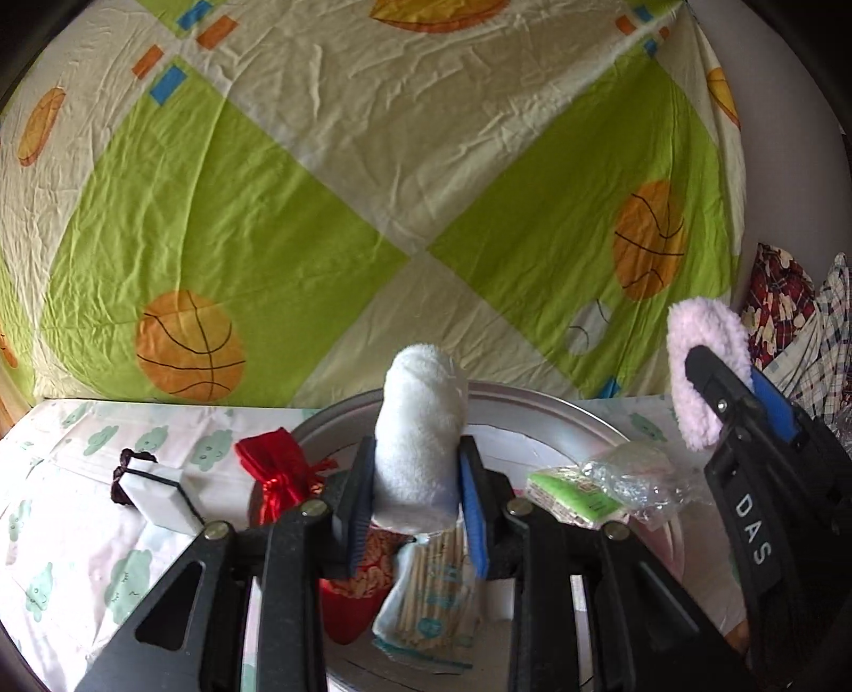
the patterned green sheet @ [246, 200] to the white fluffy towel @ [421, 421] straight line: 0.252 metres
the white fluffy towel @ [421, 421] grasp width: 0.030 metres
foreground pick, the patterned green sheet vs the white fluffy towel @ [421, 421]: the white fluffy towel
